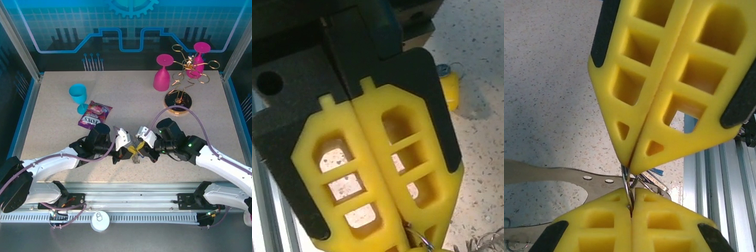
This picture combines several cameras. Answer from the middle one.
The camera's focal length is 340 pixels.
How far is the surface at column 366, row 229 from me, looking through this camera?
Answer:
4.0in
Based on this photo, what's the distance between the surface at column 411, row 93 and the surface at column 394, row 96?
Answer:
0.2in
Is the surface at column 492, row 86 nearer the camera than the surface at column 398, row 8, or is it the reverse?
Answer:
the surface at column 398, row 8
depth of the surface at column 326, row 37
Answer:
3.5in
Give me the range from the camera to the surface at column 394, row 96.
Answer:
3.7in
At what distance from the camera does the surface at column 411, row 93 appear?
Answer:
3.7in
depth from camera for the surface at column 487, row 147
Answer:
10.6in
